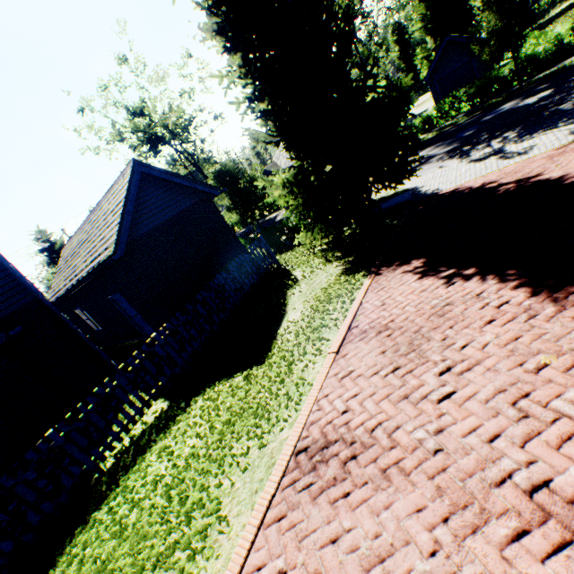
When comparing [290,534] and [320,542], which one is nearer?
[320,542]

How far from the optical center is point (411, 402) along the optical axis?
3.68 m

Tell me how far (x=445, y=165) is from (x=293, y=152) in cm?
820

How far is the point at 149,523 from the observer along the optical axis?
4.11m

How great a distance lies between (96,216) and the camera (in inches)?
496

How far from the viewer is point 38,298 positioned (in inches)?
316

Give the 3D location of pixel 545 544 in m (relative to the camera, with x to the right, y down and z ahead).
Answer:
(1.90, 1.89, 2.11)

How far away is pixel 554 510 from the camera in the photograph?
2.23 m

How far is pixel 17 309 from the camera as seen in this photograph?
7.68 metres

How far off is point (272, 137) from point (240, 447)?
385 inches

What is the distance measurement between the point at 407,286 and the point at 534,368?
3.14 metres

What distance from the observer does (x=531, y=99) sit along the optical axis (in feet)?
51.7

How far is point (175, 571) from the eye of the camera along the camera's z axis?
341 centimetres

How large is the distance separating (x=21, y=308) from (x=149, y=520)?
691 centimetres

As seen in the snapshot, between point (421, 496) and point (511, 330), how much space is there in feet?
8.13

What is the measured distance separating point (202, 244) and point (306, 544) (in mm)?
11158

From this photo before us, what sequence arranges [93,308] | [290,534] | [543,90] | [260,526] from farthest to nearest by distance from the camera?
[543,90] > [93,308] > [260,526] > [290,534]

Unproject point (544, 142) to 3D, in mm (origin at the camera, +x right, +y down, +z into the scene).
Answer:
(9307, -5228, 10359)

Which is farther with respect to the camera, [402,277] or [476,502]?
[402,277]

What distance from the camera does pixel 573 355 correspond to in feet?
10.3

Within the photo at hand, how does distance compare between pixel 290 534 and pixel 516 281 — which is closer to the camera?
pixel 290 534

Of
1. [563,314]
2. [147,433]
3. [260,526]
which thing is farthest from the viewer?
[147,433]

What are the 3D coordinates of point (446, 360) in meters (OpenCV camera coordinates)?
(2.20, 1.01, 3.97)
